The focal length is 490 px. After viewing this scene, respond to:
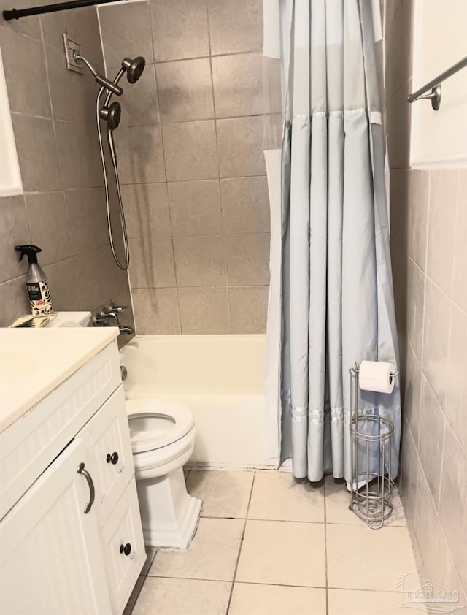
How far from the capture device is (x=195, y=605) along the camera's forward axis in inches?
58.7

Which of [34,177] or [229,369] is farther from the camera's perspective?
[229,369]

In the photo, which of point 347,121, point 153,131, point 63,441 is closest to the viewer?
point 63,441

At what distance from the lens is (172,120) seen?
246 cm

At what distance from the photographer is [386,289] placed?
165 centimetres

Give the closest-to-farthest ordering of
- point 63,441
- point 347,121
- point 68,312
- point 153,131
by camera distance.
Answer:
point 63,441, point 347,121, point 68,312, point 153,131

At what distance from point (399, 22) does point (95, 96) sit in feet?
4.63

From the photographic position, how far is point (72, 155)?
215 cm

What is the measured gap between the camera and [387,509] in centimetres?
183

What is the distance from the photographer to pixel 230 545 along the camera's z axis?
5.61 feet

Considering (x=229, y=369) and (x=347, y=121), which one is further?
(x=229, y=369)

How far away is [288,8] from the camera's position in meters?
1.54

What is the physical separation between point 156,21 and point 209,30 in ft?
0.87

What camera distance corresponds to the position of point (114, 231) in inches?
101

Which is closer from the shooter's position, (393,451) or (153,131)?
(393,451)

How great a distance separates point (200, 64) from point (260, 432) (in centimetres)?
173

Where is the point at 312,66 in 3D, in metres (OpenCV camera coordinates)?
(0.25, -0.75, 1.55)

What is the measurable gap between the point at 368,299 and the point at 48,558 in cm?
119

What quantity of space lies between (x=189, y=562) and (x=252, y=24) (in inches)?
89.2

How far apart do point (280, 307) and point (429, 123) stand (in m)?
0.78

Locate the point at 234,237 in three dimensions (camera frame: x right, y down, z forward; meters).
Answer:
(0.01, -0.36, 2.54)

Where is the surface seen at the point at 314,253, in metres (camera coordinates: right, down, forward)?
(0.27, -0.18, 1.68)

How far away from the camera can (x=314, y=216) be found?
5.40 feet
